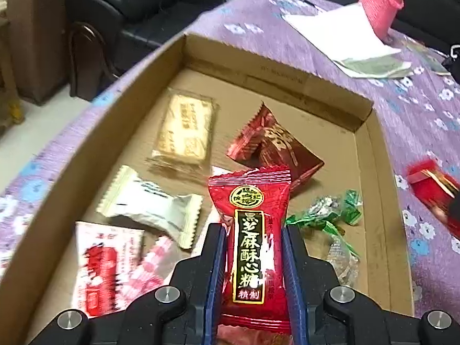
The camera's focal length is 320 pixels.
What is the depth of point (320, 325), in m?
0.072
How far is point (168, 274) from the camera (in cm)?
15.3
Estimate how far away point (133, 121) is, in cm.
22.9
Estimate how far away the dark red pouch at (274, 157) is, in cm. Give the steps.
True size ≈ 6.2 cm
Edge pixels: (243, 127), (301, 184)
Apparent size = sqrt((301 - 243)^2 + (184 - 127)^2) = 81 px
Distance from the camera = focal length * true size / apparent size = 320 * 6.2 / 81 = 24.5 cm
